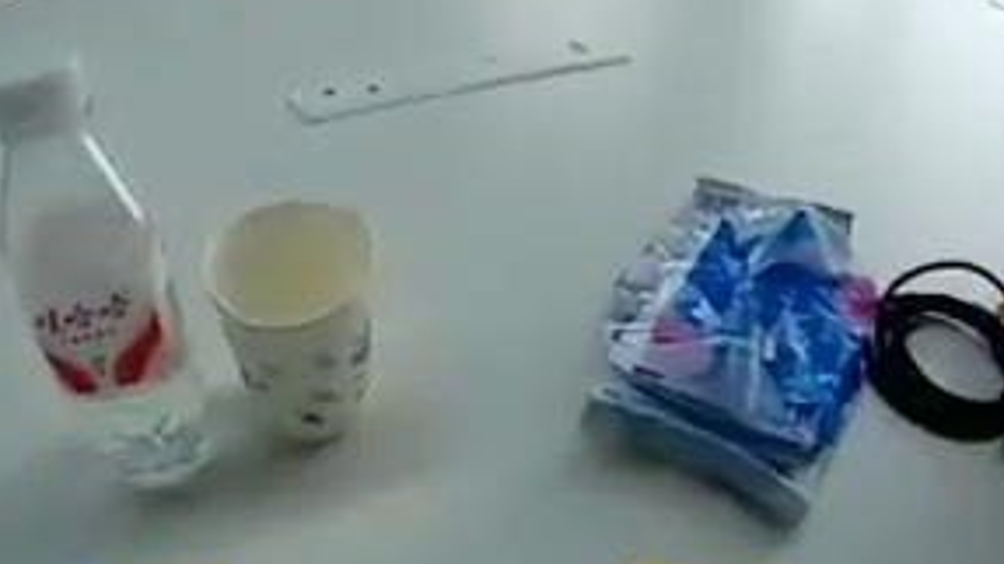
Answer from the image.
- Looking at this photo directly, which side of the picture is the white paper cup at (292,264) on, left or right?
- Left.
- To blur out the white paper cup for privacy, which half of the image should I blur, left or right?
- Left.
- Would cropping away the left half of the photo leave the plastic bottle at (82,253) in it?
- No.
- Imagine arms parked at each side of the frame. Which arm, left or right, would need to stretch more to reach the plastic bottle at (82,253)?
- Right.
